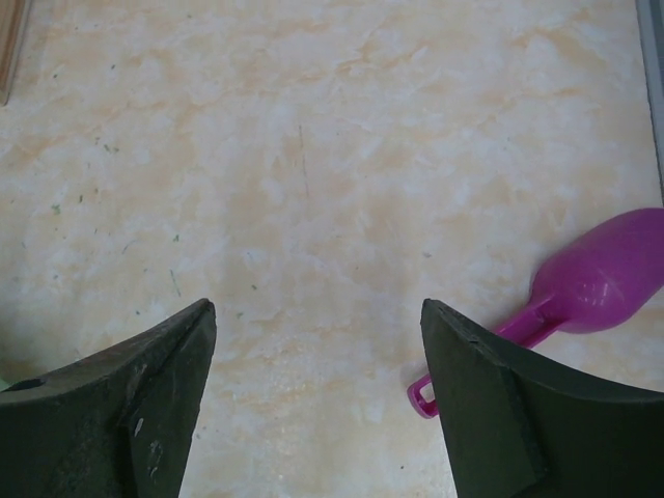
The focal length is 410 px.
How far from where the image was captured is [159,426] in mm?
95

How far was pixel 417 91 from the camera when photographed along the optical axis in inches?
13.40

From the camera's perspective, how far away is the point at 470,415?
99mm

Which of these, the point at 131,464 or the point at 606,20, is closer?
the point at 131,464

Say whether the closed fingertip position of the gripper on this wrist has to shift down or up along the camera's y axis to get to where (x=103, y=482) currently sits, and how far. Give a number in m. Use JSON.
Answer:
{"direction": "down", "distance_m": 0.021}

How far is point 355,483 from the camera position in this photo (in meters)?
0.281

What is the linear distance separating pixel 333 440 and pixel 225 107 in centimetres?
29.0

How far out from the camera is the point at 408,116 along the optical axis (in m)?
0.337

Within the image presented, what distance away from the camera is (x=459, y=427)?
10.8cm

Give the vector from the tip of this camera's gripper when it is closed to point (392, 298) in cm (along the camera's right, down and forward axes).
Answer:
(4.9, 1.4, 15.6)

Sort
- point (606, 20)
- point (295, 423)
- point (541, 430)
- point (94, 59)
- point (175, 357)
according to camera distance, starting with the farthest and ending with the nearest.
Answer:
1. point (94, 59)
2. point (606, 20)
3. point (295, 423)
4. point (175, 357)
5. point (541, 430)

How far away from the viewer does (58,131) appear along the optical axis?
0.381 m

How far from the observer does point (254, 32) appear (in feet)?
1.232

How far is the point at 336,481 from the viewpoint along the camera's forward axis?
0.927 ft

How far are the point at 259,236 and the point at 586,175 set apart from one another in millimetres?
257

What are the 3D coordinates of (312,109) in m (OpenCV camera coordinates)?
(-0.016, -0.123, 0.350)

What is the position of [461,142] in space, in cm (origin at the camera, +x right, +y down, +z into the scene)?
(10.4, -8.8, 32.5)

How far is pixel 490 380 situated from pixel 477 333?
21mm

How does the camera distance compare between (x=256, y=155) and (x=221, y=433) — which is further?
(x=256, y=155)

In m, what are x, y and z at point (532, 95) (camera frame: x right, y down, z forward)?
(0.163, -0.127, 0.326)

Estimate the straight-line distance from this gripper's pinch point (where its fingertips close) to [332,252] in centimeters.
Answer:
17.1

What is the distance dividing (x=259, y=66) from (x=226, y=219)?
0.145 meters

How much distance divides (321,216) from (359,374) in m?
0.125

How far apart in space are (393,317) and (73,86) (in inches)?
14.71

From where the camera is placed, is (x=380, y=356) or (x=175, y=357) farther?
(x=380, y=356)

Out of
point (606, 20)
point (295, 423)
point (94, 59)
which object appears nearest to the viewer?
point (295, 423)

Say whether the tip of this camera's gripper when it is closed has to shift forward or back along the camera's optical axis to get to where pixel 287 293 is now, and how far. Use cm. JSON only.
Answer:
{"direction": "forward", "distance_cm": 16.8}
